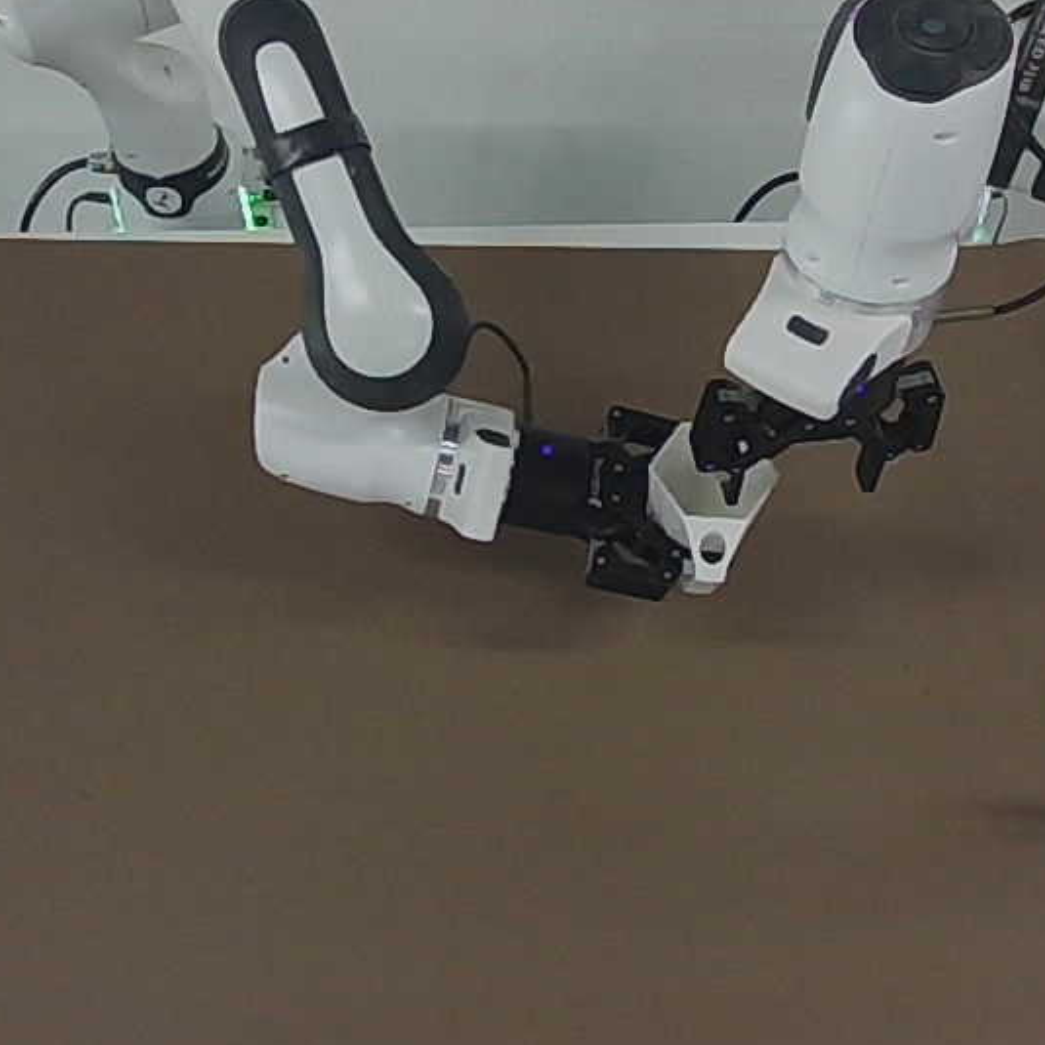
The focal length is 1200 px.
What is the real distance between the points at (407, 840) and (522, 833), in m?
0.085
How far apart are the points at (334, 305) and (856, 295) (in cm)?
29.9
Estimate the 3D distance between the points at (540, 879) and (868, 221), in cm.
53.2
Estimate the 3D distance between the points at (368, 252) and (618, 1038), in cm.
53.9
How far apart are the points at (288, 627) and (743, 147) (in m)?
1.278
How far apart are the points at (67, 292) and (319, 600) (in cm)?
45.4
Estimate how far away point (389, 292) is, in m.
0.704
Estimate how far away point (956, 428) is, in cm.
111.0
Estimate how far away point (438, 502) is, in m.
0.821
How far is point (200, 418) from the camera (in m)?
1.104
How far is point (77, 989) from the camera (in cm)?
81.8
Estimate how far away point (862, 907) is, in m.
0.859
